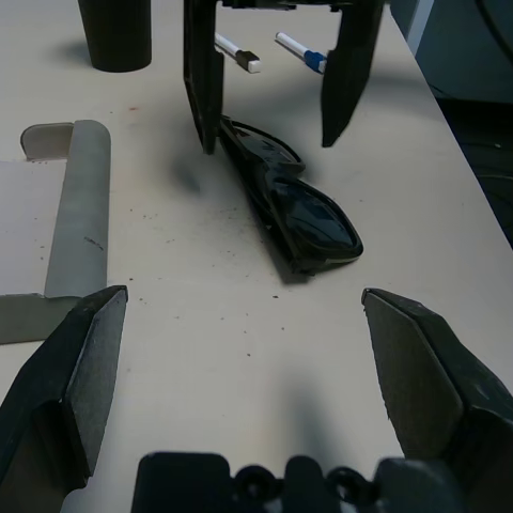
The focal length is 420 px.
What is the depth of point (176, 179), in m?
0.26
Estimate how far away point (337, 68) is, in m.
0.21
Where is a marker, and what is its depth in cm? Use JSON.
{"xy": [247, 59], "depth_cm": 39.4}
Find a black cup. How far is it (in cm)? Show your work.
Pixel: (115, 24)
Opposite edges: (86, 36), (150, 36)
Size in pixels = 150 - 86 = 64 px
Physical size: about 5.9 cm
Distance = focal length * physical size / size in pixels = 420 * 5.9 / 64 = 38.7 cm
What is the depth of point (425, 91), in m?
0.36
